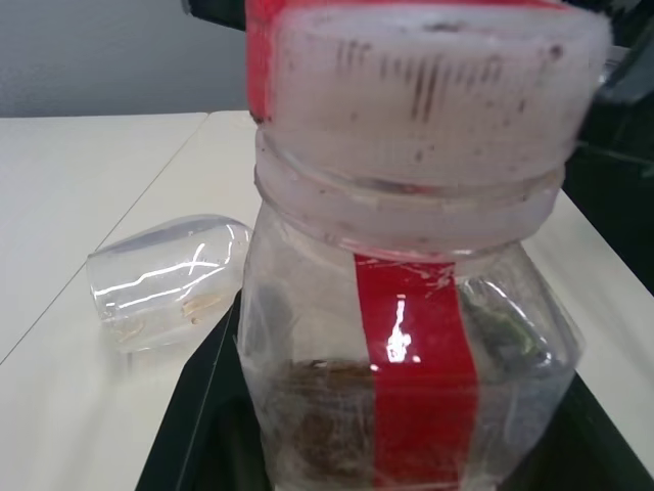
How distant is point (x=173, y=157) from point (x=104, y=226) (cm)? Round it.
14 centimetres
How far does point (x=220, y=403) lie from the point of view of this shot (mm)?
61 millimetres
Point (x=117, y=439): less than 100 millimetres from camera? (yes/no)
No
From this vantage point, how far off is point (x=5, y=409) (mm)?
209 millimetres
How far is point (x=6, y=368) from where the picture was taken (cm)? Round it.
23 centimetres
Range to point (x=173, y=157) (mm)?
459 millimetres
